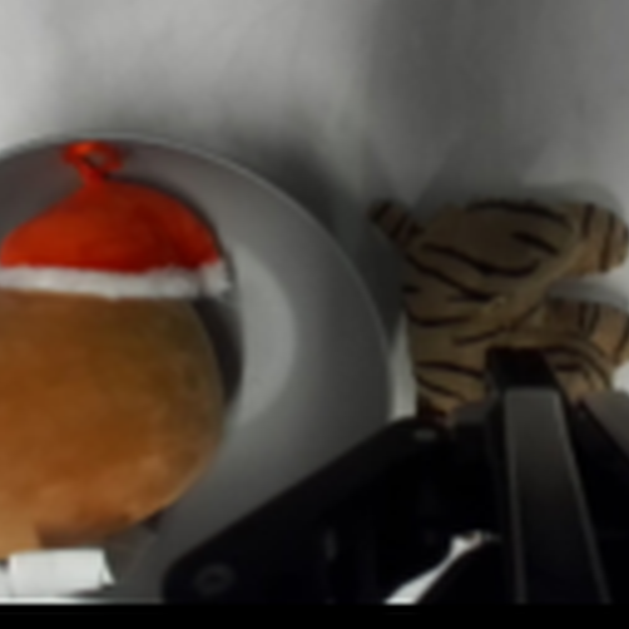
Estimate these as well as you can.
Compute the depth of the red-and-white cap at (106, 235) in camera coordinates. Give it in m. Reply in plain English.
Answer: The red-and-white cap at (106, 235) appears at a camera distance of 0.22 m.
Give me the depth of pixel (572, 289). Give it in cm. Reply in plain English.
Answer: Pixel (572, 289) has a depth from the camera of 25 cm.
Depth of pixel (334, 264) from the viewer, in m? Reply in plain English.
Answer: Along the camera's viewing axis, pixel (334, 264) is 0.22 m out.
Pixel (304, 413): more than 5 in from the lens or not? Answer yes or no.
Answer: Yes.
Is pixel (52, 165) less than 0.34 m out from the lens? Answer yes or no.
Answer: Yes.
